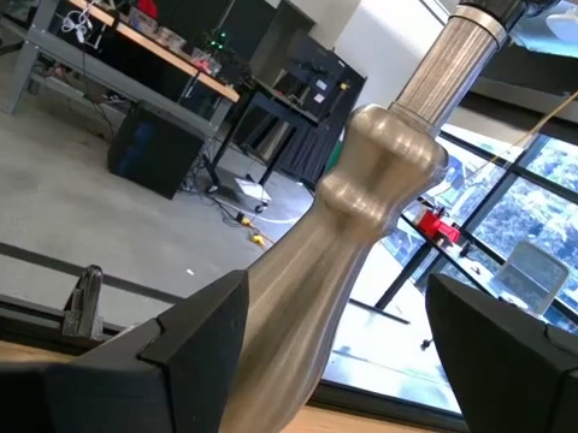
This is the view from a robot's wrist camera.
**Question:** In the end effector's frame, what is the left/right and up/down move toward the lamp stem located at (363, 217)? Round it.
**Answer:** For a straight-on approach to the lamp stem located at (363, 217), shift the end effector 1 centimetre right and 1 centimetre up.

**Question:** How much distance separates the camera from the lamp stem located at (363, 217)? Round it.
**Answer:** The range from the camera to the lamp stem located at (363, 217) is 14 centimetres.

